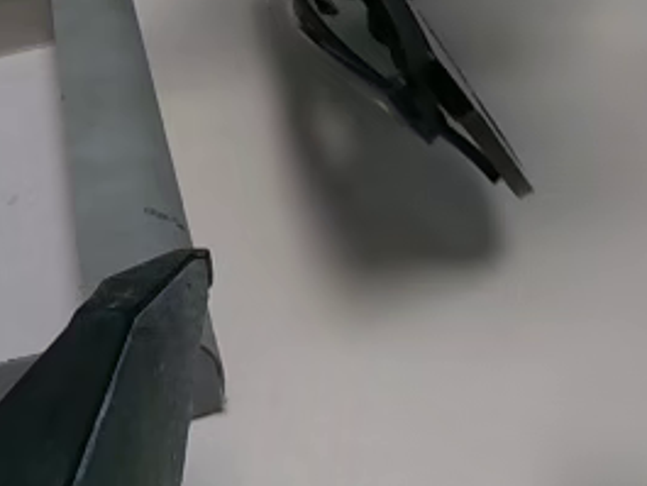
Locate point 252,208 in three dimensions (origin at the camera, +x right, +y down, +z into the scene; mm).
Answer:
(-17, -9, 230)

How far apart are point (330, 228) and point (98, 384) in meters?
0.135

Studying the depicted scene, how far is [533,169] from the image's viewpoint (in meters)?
0.228

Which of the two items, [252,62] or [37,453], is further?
[252,62]

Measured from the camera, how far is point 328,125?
249 mm

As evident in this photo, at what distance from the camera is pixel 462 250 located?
0.212 m

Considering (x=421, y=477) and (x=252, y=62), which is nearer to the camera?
(x=421, y=477)

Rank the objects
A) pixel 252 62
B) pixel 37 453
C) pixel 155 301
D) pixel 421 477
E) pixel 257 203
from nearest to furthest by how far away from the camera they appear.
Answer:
pixel 37 453
pixel 155 301
pixel 421 477
pixel 257 203
pixel 252 62

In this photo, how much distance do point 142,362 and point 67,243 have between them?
0.444 ft

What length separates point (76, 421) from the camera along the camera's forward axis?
0.086m

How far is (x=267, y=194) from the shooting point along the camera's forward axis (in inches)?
9.18

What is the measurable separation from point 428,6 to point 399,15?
0.096 meters

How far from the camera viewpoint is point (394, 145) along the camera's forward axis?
24.1cm

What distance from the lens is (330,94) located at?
0.852 ft

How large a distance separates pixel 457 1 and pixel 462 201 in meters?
0.090

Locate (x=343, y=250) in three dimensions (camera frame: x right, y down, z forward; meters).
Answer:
(0.005, 0.001, 0.217)

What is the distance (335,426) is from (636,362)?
0.195ft

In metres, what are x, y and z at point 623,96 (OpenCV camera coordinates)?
(0.079, -0.038, 0.244)

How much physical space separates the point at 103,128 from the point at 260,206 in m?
0.040

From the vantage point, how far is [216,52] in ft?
0.917

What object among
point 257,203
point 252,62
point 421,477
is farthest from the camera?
point 252,62

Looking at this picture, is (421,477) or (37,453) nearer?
(37,453)

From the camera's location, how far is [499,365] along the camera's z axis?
18.9 centimetres
